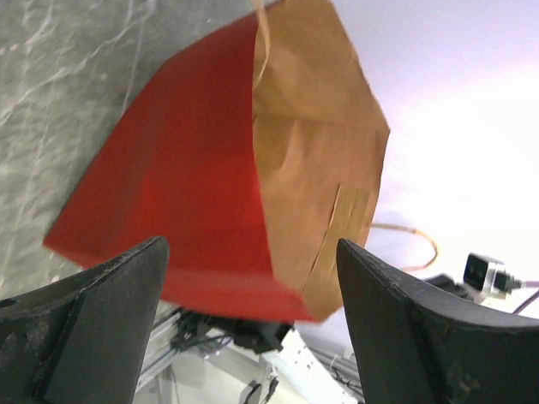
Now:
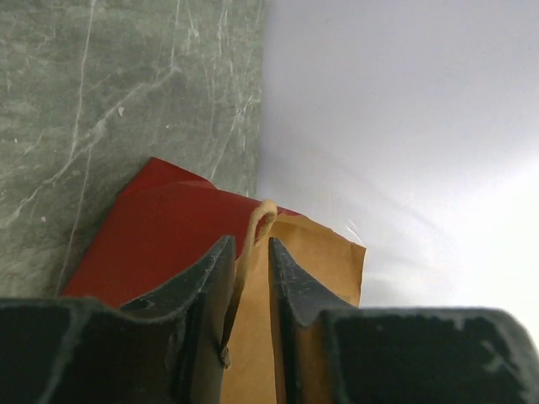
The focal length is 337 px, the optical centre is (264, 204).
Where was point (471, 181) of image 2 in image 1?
[502, 97]
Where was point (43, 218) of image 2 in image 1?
[103, 76]
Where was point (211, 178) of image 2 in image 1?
hidden
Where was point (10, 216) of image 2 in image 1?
[78, 65]
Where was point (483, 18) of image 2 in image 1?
out of view
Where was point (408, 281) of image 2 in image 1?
[429, 202]
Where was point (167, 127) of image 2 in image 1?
[208, 21]
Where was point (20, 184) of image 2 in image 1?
[86, 37]
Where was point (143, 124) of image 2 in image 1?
[188, 12]
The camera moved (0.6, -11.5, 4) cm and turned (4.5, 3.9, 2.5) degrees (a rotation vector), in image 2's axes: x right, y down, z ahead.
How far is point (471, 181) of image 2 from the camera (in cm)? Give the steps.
In image 1: (502, 97)
Lens distortion: small
Without the rotation = (502, 97) rotated by (-4.5, -3.9, -2.5) degrees = (461, 120)
Shift in y = 120 - 181 = -61 px
Pixels from centre = 120 - 204 = -84 px
Depth = (focal length * move down - pixels from centre * move ahead) / shift = (337 * (-11.5) - (-84) * 4) / (-61) = (-3875.5 - (-336)) / (-61) = -3539.5 / (-61) = 58.0 cm
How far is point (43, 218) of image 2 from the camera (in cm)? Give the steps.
In image 1: (103, 76)
Lens distortion: small
Without the rotation = (103, 76) rotated by (-4.5, -3.9, -2.5) degrees = (73, 109)
Shift in y = 109 - 218 = -109 px
Pixels from centre = 109 - 204 = -95 px
Depth = (focal length * move down - pixels from centre * move ahead) / shift = (337 * (-11.5) - (-95) * 4) / (-109) = (-3875.5 - (-380)) / (-109) = -3495.5 / (-109) = 32.1 cm
